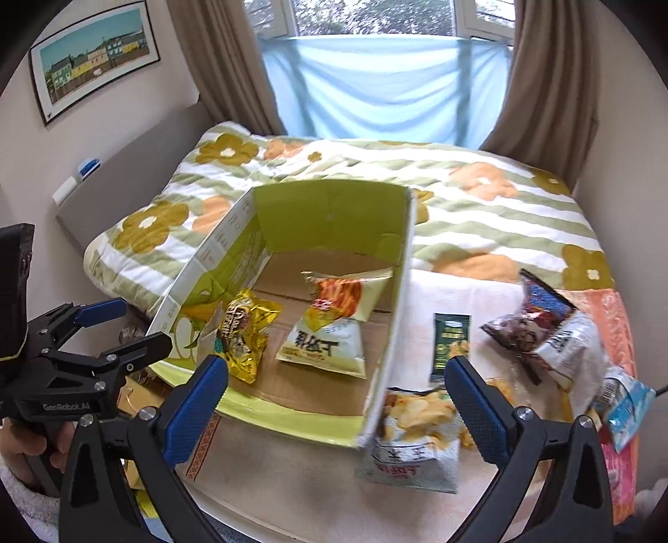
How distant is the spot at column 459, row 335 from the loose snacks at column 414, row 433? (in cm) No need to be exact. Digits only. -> 15
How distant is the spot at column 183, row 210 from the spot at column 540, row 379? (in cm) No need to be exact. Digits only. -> 107
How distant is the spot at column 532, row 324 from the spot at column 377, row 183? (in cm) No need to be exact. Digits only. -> 27
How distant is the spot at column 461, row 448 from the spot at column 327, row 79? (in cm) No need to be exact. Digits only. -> 158
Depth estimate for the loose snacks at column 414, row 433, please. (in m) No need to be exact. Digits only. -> 0.20
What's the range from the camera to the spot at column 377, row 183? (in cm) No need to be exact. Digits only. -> 32
